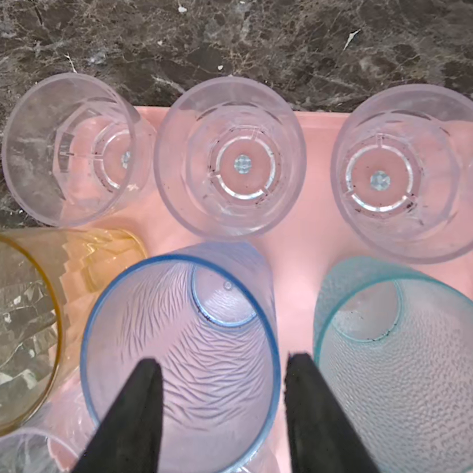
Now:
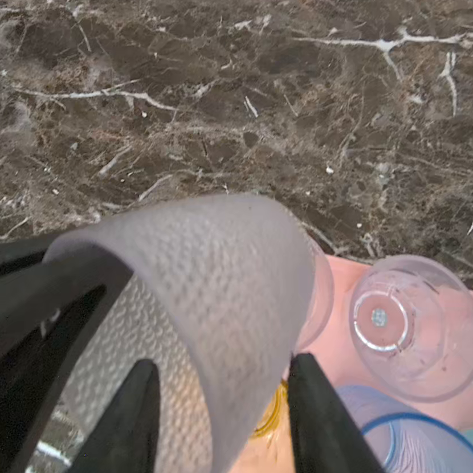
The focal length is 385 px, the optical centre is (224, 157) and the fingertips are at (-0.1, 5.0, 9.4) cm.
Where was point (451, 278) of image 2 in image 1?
[277, 100]
